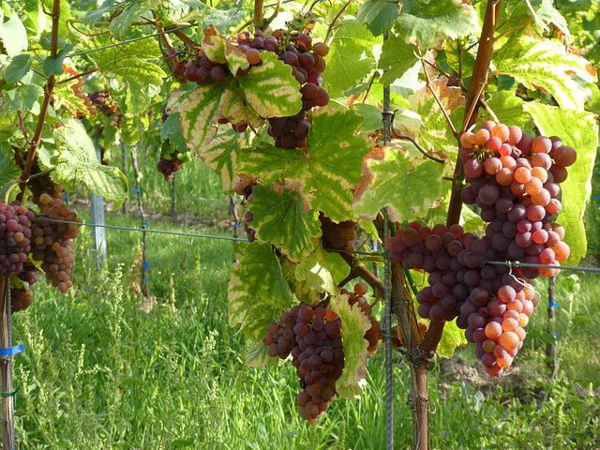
Quick one: is the bunch of grapes at (517,191) under 300mm wide? Reply YES or NO.
=> YES
At what distance from the camera does the yellowing grape leaf at (578,171) appear? Roughly is fine.
=> 705mm
Looking at this photo, what's the depth of the bunch of grapes at (517,191)? Roughly is fine.
=> 652mm
What is the direct line distance between the bunch of grapes at (517,191) and the grape stem at (436,96)? Roughly is fine.
=> 139mm
